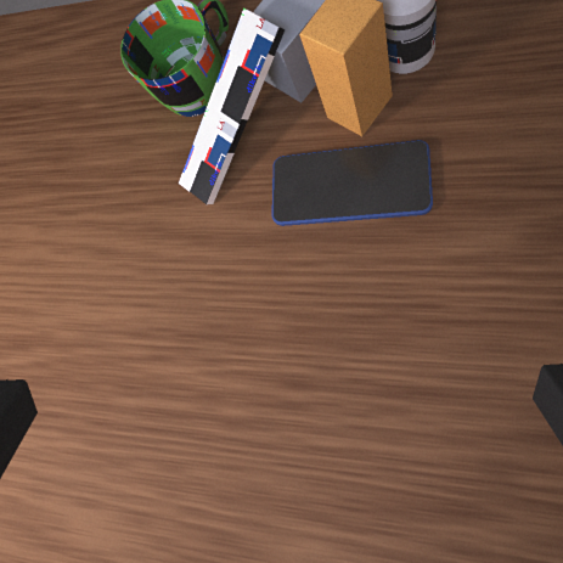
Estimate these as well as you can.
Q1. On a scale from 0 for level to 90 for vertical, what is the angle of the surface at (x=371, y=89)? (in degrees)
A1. 90 degrees

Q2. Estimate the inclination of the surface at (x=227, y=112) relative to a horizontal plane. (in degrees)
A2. 29 degrees

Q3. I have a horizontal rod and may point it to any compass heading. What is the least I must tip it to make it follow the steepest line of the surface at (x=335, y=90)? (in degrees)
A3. 90 degrees

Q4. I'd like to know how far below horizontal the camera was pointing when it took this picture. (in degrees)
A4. 70 degrees

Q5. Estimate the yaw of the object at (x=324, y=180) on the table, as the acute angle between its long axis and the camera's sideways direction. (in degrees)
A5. 1 degree

